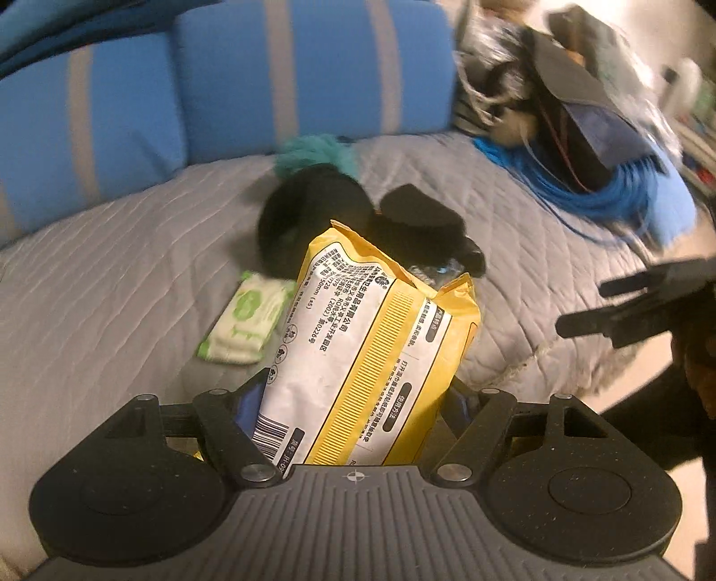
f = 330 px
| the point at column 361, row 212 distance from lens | 34.9 centimetres |
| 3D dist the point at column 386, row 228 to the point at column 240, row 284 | 16.1 centimetres |
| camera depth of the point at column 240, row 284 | 32.2 centimetres |
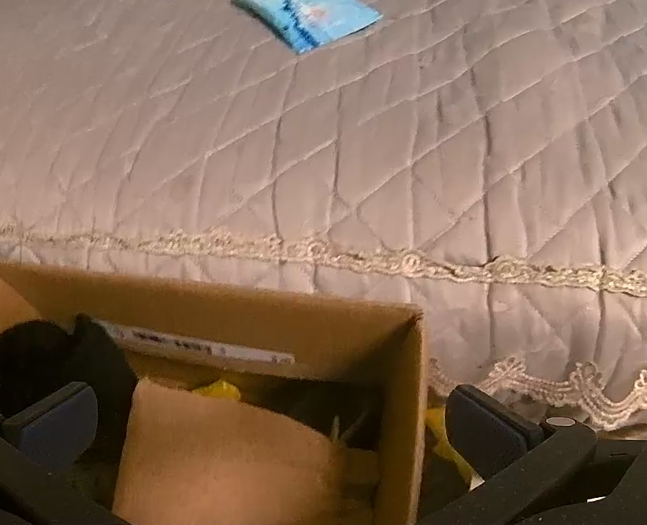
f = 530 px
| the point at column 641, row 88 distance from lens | 35.4 centimetres |
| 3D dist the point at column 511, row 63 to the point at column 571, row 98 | 5.4 centimetres |
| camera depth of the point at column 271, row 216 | 32.0 centimetres |
